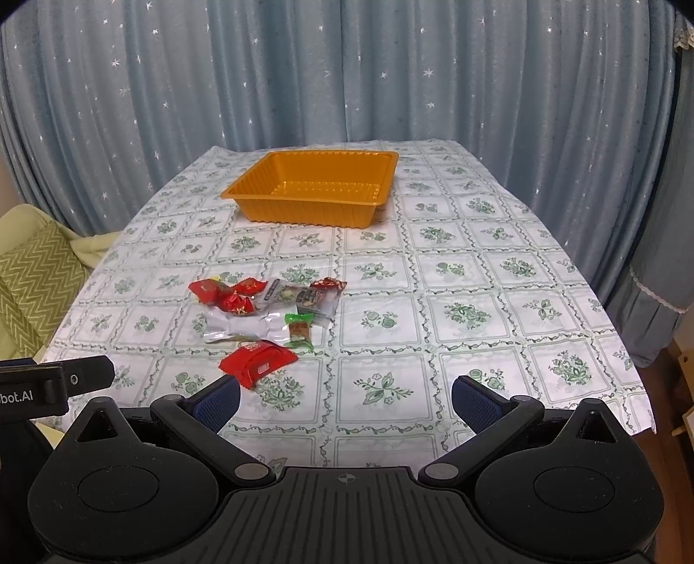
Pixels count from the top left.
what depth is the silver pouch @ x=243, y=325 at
34.1 cm
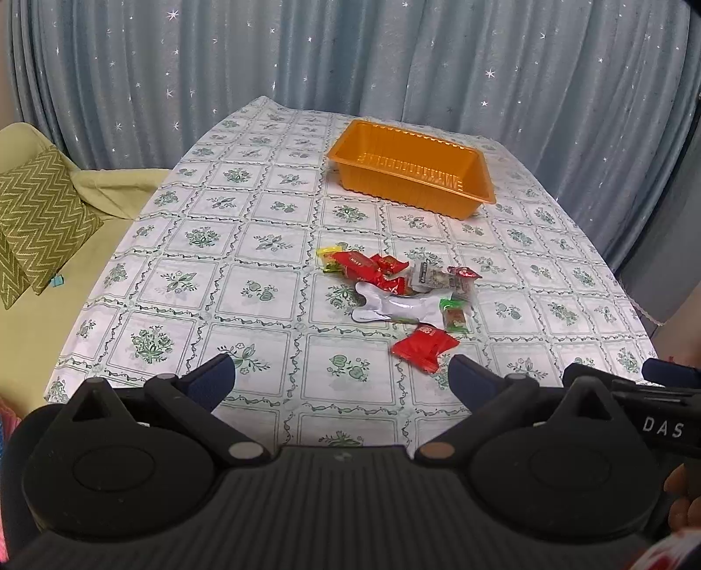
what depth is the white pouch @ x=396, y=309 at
34.2 cm
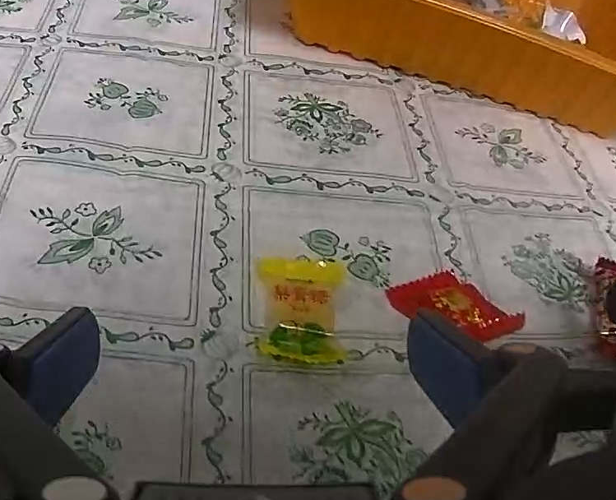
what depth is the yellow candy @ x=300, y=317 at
21.8 cm
